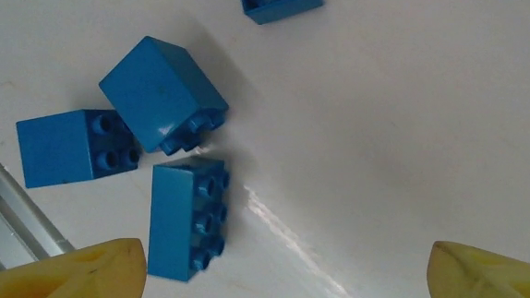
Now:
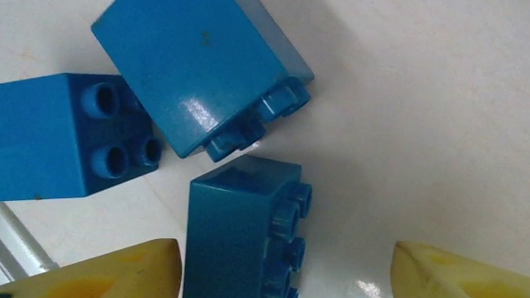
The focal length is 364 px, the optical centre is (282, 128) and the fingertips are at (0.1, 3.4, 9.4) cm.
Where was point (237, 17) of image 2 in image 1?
[175, 79]
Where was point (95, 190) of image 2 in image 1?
[99, 176]
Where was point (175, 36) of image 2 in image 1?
[144, 89]
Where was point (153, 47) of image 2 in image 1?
[132, 95]
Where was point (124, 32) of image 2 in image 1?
[117, 87]
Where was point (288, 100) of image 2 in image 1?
[204, 121]
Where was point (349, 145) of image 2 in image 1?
[250, 148]
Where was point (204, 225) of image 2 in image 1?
[161, 190]
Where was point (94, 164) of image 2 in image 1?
[99, 161]
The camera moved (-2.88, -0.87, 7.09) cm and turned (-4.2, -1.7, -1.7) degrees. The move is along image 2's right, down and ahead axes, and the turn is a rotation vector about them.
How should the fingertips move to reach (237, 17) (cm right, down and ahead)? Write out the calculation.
In image 1: (175, 79)
Lens distortion: small
Corrected for the turn = (175, 79) rotated by (4.2, 1.7, 1.7) degrees = (187, 49)
Parallax in x = 187 - 237 = -50 px
Pixels from centre = 187 - 282 = -95 px
Depth = (focal length × move right - pixels from centre × move ahead) / parallax = (364 × (-2.88) - (-95) × 7.09) / (-50) = (-1048.32 - (-673.55)) / (-50) = -374.77 / (-50) = 7.5 cm
Right of the camera = (x - centre x) × depth / focal length = (237 - 282) × 7.5 / 364 = -0.9 cm
Down from the camera = (y - centre y) × depth / focal length = (17 - 128) × 7.5 / 364 = -2.3 cm
From the fingertips = (right, down, depth) - fingertips = (-0.9, -2.3, 7.5) - (0.1, 3.4, 9.4) = (-1.0, -5.7, -1.9) cm
Would the fingertips close on that exact spot? no
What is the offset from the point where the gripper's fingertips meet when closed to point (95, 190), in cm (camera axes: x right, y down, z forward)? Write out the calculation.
In image 1: (99, 176)
Lens distortion: small
Corrected for the turn = (99, 176) rotated by (4.2, 1.7, 1.7) degrees = (113, 143)
Parallax in y = 143 - 190 = -47 px
Pixels from centre = 143 - 128 = 15 px
Depth = (focal length × move down - pixels from centre × move ahead) / parallax = (364 × (-0.87) - 15 × 7.09) / (-47) = (-316.68 - 106.35) / (-47) = -423.03 / (-47) = 9.0 cm
Right of the camera = (x - centre x) × depth / focal length = (95 - 282) × 9.0 / 364 = -4.6 cm
Down from the camera = (y - centre y) × depth / focal length = (190 - 128) × 9.0 / 364 = 1.5 cm
From the fingertips = (right, down, depth) - fingertips = (-4.6, 1.5, 9.0) - (0.1, 3.4, 9.4) = (-4.7, -1.9, -0.4) cm
Would the fingertips close on that exact spot? maybe
